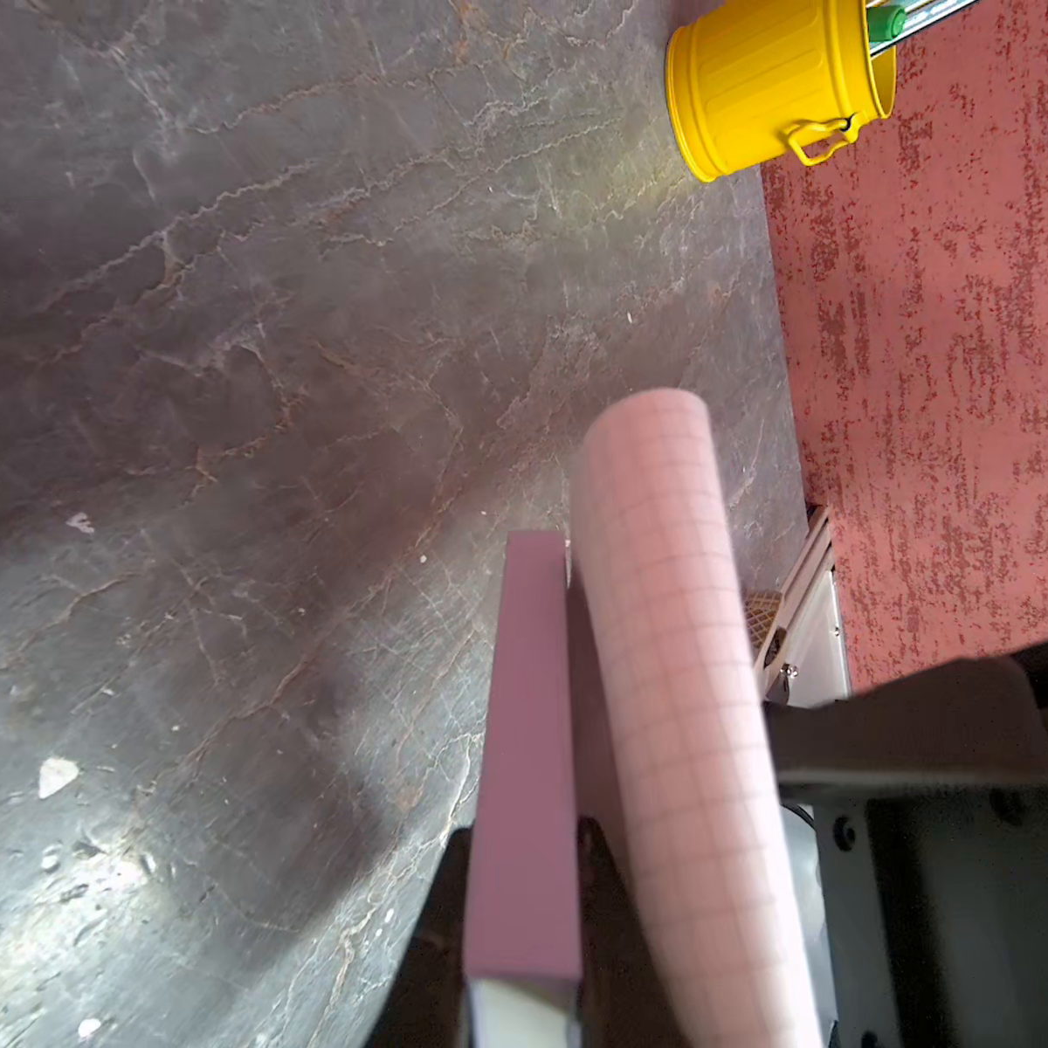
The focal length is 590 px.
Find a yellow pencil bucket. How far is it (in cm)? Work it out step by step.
Position in the image: (775, 74)
Edge pixels: (668, 98), (894, 63)
Size in pixels = √((894 - 668)² + (98 - 63)²) = 229 px
True size ≈ 13.9 cm
Distance = focal length · true size / size in pixels = 590 · 13.9 / 229 = 35.8 cm
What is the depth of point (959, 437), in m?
0.57
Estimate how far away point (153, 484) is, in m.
0.16
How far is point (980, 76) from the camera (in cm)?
46.1
